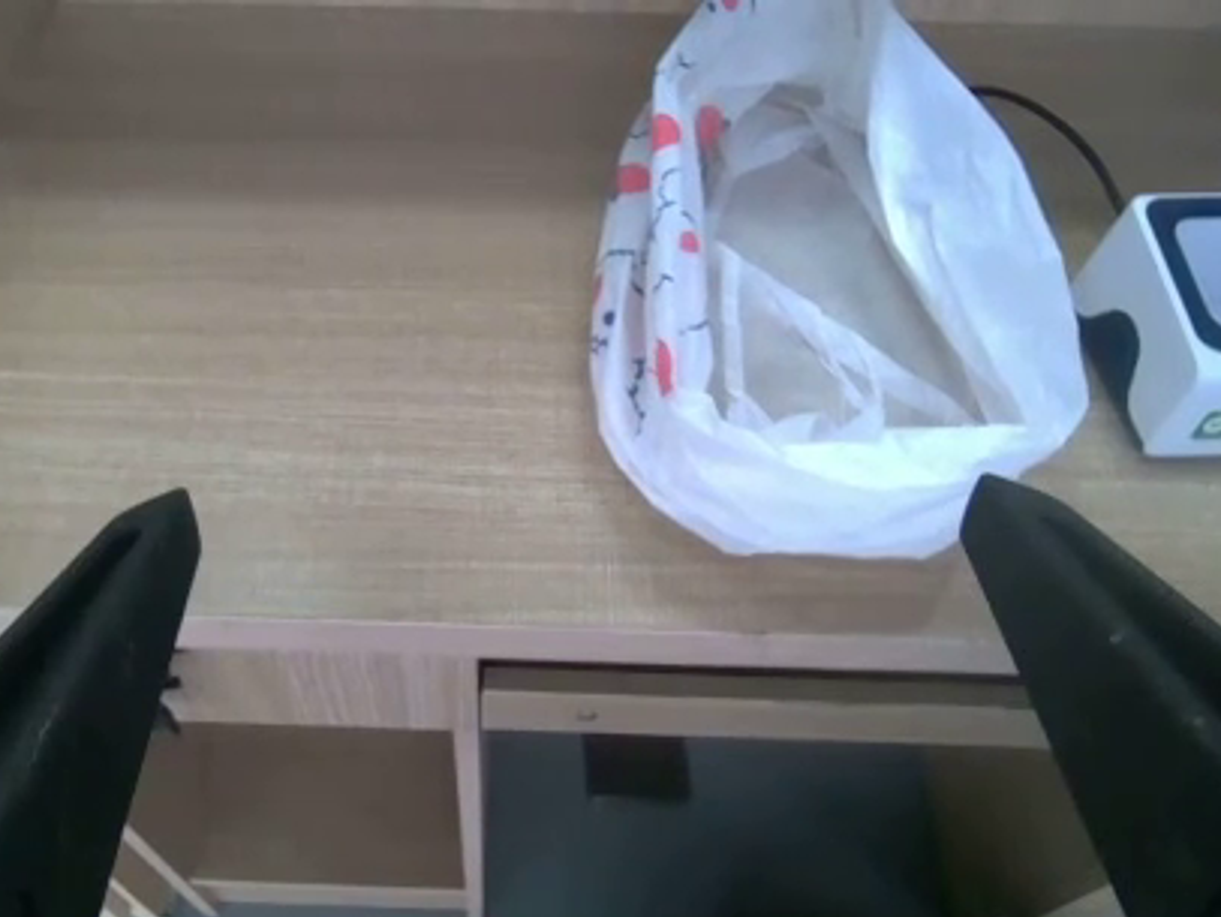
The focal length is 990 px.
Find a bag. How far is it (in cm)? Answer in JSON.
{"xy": [828, 302], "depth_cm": 50.1}
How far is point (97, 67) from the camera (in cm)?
61.2
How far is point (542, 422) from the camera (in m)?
0.461
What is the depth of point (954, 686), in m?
0.488
